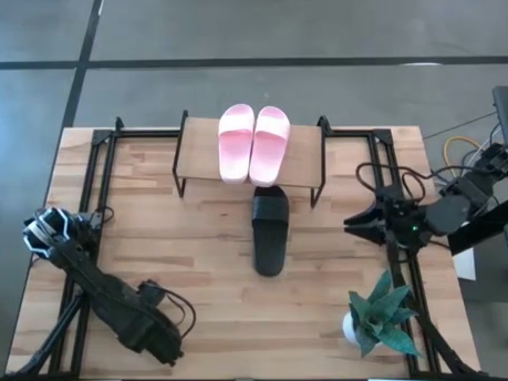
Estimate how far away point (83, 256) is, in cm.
62.3
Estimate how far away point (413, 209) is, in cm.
70.7
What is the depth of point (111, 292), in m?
0.62
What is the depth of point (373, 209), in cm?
74.9
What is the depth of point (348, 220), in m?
0.77
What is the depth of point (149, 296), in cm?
78.0
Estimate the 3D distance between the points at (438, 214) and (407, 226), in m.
0.09
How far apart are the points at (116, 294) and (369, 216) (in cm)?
53.1
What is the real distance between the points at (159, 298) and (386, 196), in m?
0.53
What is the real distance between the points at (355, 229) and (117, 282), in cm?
53.2
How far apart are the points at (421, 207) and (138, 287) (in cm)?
62.0
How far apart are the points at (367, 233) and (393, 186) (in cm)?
10.9
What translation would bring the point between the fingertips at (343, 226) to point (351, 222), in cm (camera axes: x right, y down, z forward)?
1.8, -0.9, 0.3
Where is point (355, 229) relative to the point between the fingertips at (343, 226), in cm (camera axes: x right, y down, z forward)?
1.6, 0.3, -3.0
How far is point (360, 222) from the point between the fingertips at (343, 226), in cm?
3.8
